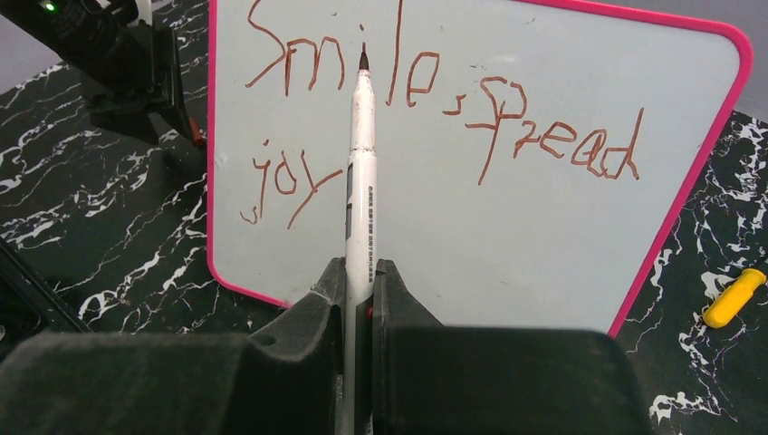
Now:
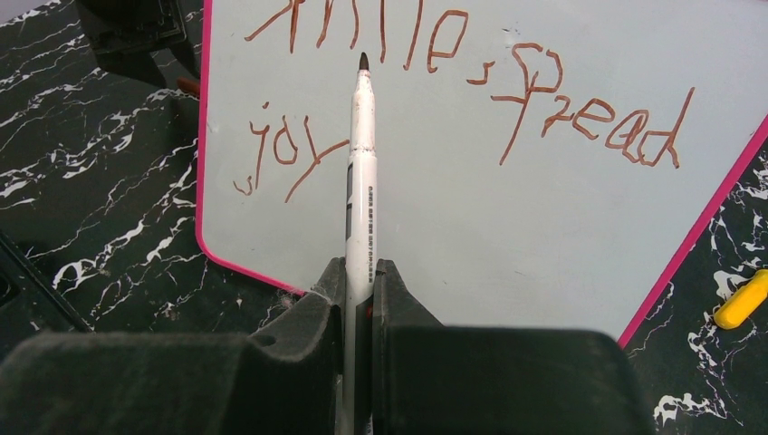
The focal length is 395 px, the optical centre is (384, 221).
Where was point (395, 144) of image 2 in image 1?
[383, 171]
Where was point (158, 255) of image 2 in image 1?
[173, 283]
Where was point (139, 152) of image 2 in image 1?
[153, 189]
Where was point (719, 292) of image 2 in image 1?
[707, 292]
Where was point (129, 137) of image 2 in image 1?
[144, 175]
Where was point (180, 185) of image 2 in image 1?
[192, 217]
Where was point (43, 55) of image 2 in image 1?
[65, 106]
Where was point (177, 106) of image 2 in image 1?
[186, 144]
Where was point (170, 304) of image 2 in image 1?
[186, 328]
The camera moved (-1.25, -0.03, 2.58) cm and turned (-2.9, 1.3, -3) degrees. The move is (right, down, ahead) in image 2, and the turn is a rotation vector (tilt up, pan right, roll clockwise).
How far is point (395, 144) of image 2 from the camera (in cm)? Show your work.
In image 1: (383, 171)
Lens distortion: small
With the camera's turn undone = (383, 171) rotated by (2.9, -1.3, 3) degrees = (377, 150)
Parallax in x = 377 - 395 = -18 px
Pixels from centre = 377 - 384 = -7 px
Depth = (focal length · move right - pixels from centre · move ahead) / parallax = (395 · (-1.25) - (-7) · 2.58) / (-18) = (-493.75 - (-18.06)) / (-18) = -475.69 / (-18) = 26.4 cm
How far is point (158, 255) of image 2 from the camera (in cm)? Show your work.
In image 1: (173, 283)
Lens distortion: small
With the camera's turn undone = (173, 283) rotated by (2.9, -1.3, 3) degrees = (160, 252)
Parallax in y = 252 - 255 = -3 px, too small to triangulate
Estimated depth ≈ 36.8 cm
